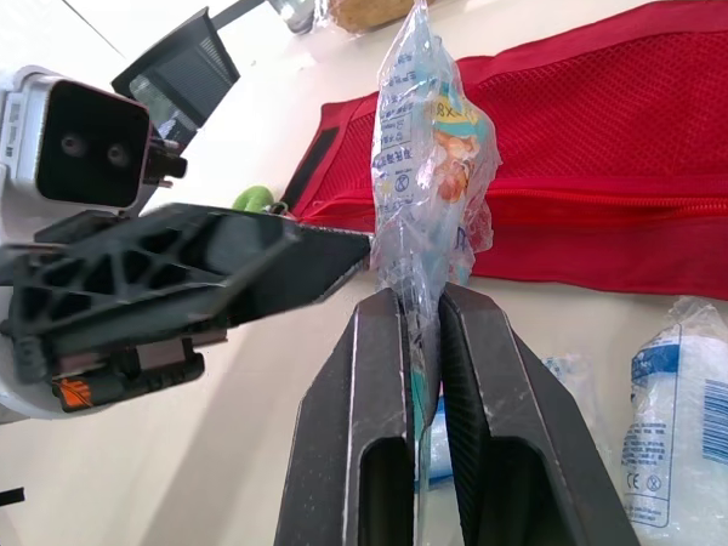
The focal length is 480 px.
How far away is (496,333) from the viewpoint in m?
0.074

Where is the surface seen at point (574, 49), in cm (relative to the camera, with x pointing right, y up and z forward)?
(12.9, 13.7, 28.7)

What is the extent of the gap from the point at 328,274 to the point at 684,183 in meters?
0.171

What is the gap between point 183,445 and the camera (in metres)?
0.320

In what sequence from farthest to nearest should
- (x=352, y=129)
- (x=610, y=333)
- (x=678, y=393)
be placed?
1. (x=352, y=129)
2. (x=610, y=333)
3. (x=678, y=393)

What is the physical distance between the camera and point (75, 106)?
16.6 centimetres

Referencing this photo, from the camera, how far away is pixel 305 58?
2.003ft

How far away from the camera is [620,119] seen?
9.51 inches

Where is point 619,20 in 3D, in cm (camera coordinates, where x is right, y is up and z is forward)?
(15.3, 15.2, 28.1)

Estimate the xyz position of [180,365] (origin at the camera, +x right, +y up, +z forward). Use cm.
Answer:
(-6.2, -3.1, 15.8)

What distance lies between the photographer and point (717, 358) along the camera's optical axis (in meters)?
0.148

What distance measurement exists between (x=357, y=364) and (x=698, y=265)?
0.578ft

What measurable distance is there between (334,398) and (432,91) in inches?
2.64

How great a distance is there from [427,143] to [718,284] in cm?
15.0

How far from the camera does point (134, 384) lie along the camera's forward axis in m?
0.144

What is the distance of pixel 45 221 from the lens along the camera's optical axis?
6.77 inches

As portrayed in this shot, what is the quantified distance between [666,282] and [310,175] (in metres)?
0.295

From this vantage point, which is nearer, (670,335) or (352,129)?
(670,335)

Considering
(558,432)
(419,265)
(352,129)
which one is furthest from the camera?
(352,129)

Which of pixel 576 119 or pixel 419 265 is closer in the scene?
pixel 419 265

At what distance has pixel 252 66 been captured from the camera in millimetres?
738

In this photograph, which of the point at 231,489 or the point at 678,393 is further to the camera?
the point at 231,489

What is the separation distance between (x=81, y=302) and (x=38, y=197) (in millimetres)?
68
